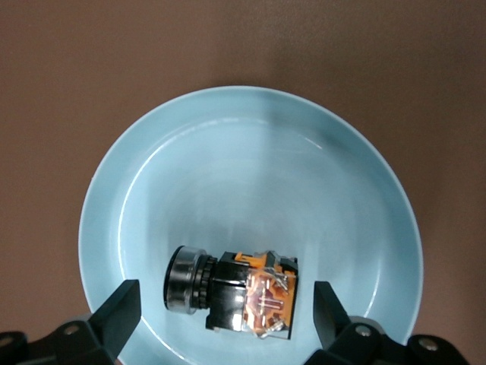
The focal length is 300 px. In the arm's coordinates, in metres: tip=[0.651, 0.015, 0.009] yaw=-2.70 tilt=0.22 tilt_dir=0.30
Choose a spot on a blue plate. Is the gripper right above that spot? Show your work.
Blue plate: at (245, 169)
Going straight down, the gripper lands at: (226, 297)
Error right in the image ≈ 0.011 m
Error up in the image ≈ 0.071 m
Image right, in the arm's axes = (cos(yaw), sin(yaw)) = (cos(-2.70), sin(-2.70)) = (-0.904, -0.427)
Image up, in the arm's axes = (-sin(yaw), cos(yaw)) = (0.427, -0.904)
Move = error right · image right + error up · image up = 0.011 · (-0.904, -0.427) + 0.071 · (0.427, -0.904) = (0.020, -0.069) m
Target = tip + move = (0.651, 0.015) + (0.020, -0.069) = (0.671, -0.054) m
Length of the move = √(0.020² + (-0.069)²) = 0.072 m
Lined up (within 0.02 m)? 0.072 ≥ 0.02, so no
